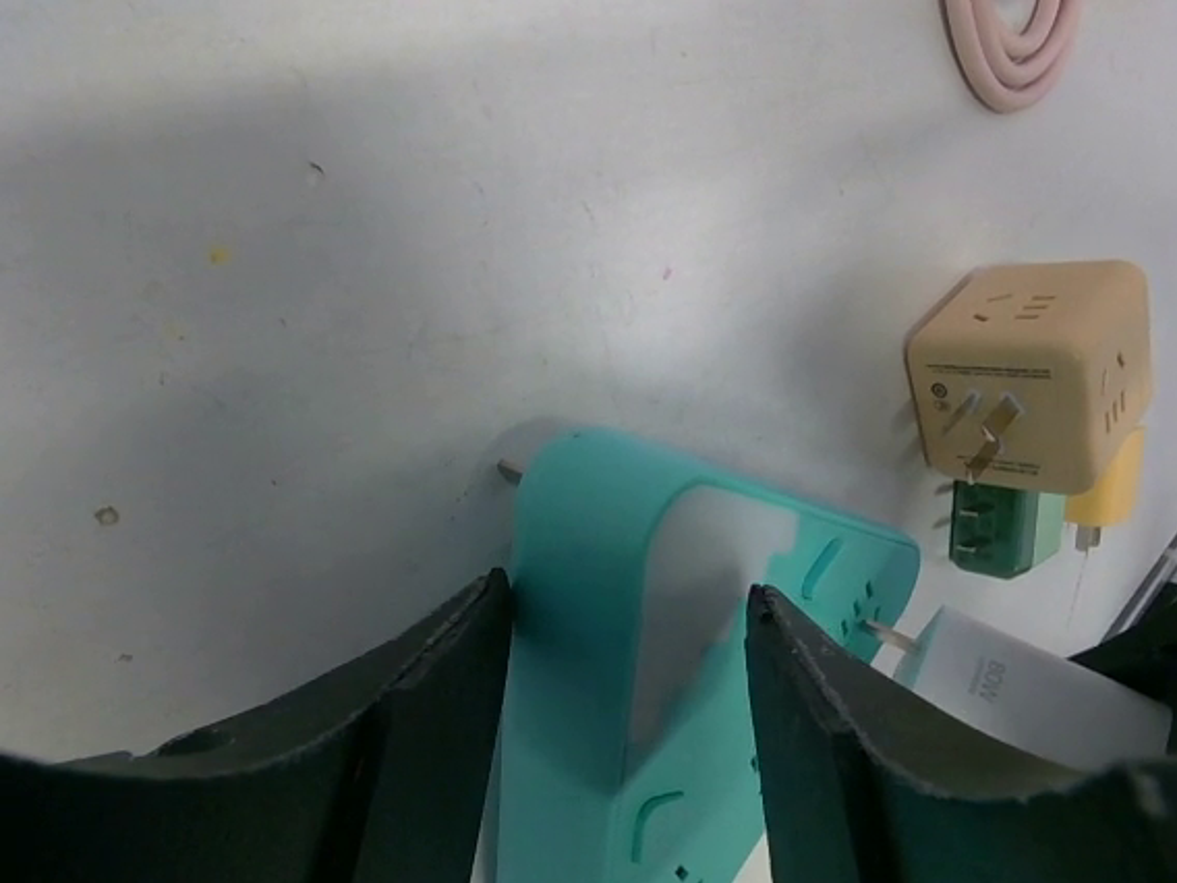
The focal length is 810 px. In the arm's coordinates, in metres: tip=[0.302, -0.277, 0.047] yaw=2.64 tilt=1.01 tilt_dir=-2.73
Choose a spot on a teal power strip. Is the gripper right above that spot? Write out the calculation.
Teal power strip: at (628, 807)
Going straight down, the gripper lands at: (627, 599)
Error right in the picture ≈ -0.001 m
Error up in the picture ≈ -0.040 m
Picture right, in the arm's axes = (cos(yaw), sin(yaw)) = (cos(2.64), sin(2.64)) = (-0.877, 0.481)
Picture up, in the arm's axes = (-sin(yaw), cos(yaw)) = (-0.481, -0.877)
Move = error right × picture right + error up × picture up = -0.001 × (-0.877, 0.481) + (-0.040) × (-0.481, -0.877) = (0.020, 0.035) m
Goal = tip + move = (0.302, -0.277) + (0.020, 0.035) = (0.322, -0.242) m
Distance to move = √(0.020² + 0.035²) = 0.040 m
Lined up (within 0.02 m)? 0.040 ≥ 0.02, so no
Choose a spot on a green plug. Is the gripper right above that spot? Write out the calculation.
Green plug: at (1006, 529)
Going straight down, the gripper lands at: (627, 599)
Error right in the picture ≈ 0.195 m
Error up in the picture ≈ -0.012 m, after correcting for the viewing angle (in raw pixels, the point is above the landing spot)
Picture right, in the arm's axes = (cos(yaw), sin(yaw)) = (cos(2.64), sin(2.64)) = (-0.877, 0.481)
Picture up, in the arm's axes = (-sin(yaw), cos(yaw)) = (-0.481, -0.877)
Move = error right × picture right + error up × picture up = 0.195 × (-0.877, 0.481) + (-0.012) × (-0.481, -0.877) = (-0.165, 0.104) m
Goal = tip + move = (0.302, -0.277) + (-0.165, 0.104) = (0.137, -0.173) m
Distance to move = √((-0.165)² + 0.104²) = 0.195 m
Lined up (within 0.02 m)? 0.195 ≥ 0.02, so no
